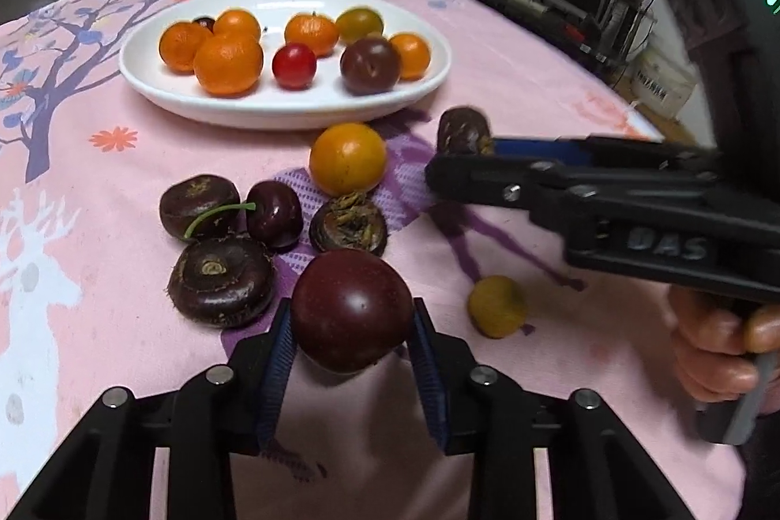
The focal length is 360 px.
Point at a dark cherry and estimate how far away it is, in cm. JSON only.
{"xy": [350, 303], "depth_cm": 10.0}
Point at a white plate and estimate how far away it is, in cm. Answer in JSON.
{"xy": [270, 108], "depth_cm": 15.9}
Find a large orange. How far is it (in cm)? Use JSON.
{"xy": [228, 61], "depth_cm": 18.8}
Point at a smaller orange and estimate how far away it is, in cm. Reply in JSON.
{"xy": [312, 30], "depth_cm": 23.7}
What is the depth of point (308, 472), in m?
0.097
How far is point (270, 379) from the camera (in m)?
0.081
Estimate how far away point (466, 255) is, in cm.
16.5
